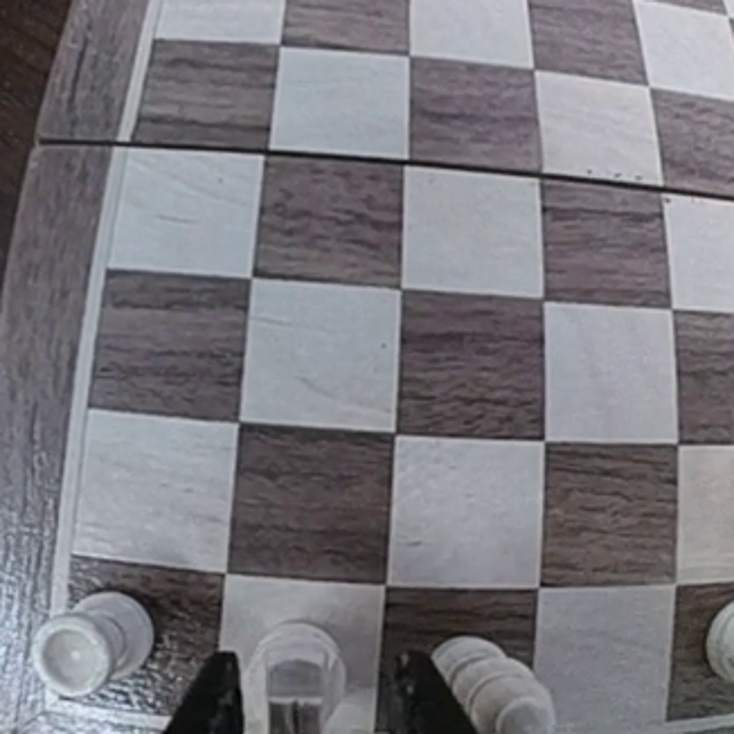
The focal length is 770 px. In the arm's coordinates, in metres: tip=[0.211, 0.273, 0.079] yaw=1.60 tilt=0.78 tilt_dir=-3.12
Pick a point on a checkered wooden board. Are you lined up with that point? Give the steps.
Checkered wooden board: at (552, 215)
Going straight down, the gripper lands at: (317, 650)
Error right in the image ≈ 0.053 m
Error up in the image ≈ 0.088 m
Image right, in the arm's axes = (cos(yaw), sin(yaw)) = (cos(1.60), sin(1.60)) = (-0.029, 1.000)
Image up, in the arm's axes = (-sin(yaw), cos(yaw)) = (-1.000, -0.029)
Move = error right · image right + error up · image up = 0.053 · (-0.029, 1.000) + 0.088 · (-1.000, -0.029) = (-0.090, 0.050) m
Goal = tip + move = (0.211, 0.273) + (-0.090, 0.050) = (0.121, 0.323) m
Length of the move = √((-0.090)² + 0.050²) = 0.103 m
Lined up (within 0.02 m)? 0.103 ≥ 0.02, so no
